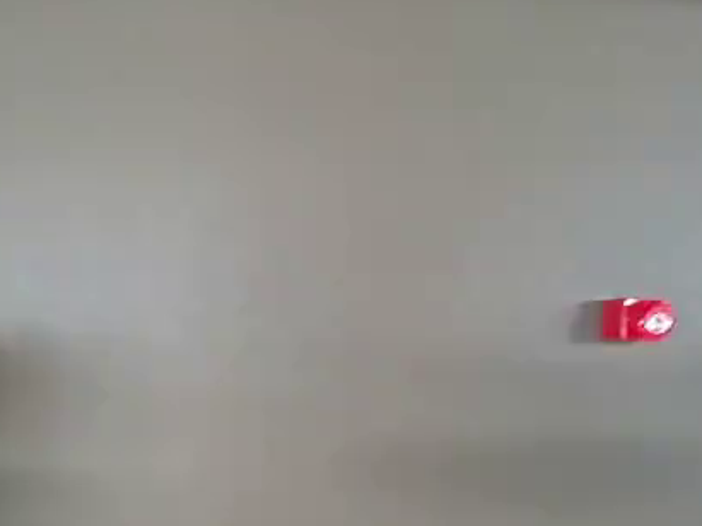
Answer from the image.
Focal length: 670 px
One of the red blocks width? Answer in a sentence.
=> One of the red blocks measures 3.2 cm across.
